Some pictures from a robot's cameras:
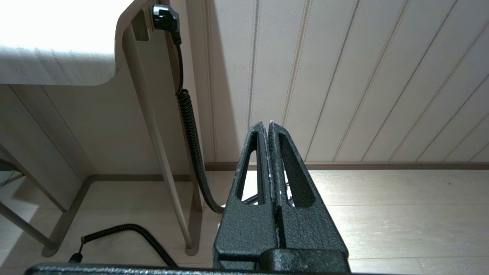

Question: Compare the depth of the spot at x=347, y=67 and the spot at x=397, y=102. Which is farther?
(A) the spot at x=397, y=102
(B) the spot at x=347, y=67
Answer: A

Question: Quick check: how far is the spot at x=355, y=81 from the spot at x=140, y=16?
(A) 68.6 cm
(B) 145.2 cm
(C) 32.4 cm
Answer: A

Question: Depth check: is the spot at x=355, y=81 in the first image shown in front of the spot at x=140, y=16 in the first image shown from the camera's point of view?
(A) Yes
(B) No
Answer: B

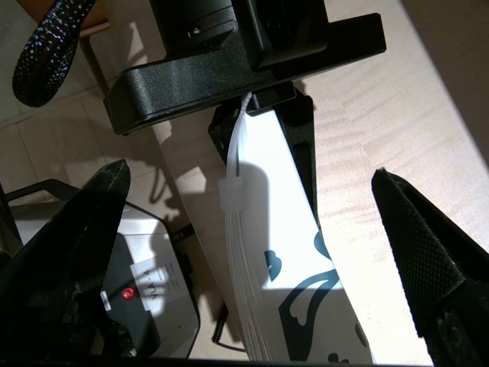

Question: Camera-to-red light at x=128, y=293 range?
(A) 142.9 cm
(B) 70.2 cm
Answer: B

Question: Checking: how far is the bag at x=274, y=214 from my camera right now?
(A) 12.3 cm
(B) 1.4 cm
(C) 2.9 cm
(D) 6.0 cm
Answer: A

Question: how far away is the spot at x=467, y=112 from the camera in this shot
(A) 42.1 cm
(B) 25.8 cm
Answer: B

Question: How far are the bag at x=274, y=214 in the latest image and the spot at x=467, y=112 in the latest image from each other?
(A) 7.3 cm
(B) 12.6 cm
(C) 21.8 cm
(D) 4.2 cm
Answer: C

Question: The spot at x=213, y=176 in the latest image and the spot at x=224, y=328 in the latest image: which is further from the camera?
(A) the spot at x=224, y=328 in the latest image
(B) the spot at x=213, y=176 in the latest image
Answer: A

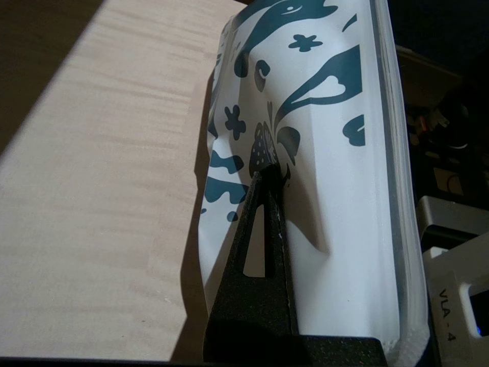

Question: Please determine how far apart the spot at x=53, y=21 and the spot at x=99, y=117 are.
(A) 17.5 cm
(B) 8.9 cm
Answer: B

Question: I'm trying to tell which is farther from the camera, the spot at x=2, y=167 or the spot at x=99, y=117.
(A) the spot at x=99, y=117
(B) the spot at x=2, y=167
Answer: A

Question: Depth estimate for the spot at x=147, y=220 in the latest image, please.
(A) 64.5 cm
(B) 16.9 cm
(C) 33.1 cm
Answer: B

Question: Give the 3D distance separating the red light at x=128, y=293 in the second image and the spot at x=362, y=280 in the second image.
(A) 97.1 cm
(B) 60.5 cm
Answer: B

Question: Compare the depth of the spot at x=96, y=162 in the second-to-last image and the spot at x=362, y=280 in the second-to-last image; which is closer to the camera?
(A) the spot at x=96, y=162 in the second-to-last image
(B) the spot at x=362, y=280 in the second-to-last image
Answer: B

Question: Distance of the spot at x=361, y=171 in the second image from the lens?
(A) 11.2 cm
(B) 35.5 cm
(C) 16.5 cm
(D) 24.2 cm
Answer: D

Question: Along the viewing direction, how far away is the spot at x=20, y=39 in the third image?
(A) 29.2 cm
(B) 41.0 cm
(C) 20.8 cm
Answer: C

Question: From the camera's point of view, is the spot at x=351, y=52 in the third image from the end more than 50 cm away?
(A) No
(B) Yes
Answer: B

